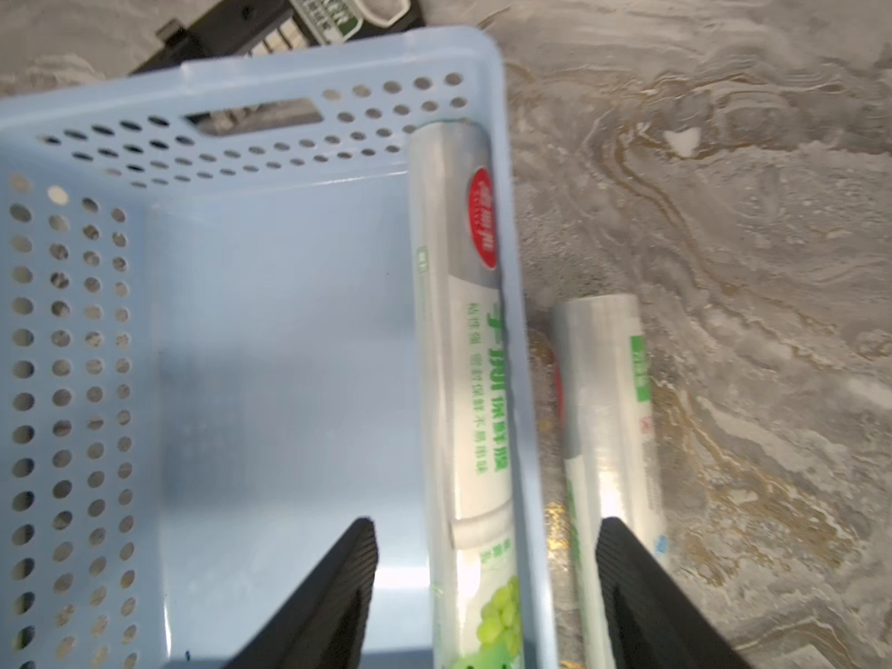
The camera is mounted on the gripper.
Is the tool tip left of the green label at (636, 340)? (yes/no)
yes
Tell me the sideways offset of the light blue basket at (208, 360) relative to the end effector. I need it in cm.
18.2 cm to the left
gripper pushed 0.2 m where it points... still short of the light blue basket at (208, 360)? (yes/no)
no
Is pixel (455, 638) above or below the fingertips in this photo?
below
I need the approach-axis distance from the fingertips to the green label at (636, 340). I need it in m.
0.109 m
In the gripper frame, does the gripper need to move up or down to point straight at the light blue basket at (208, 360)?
down
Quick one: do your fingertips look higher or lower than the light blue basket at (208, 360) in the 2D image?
lower
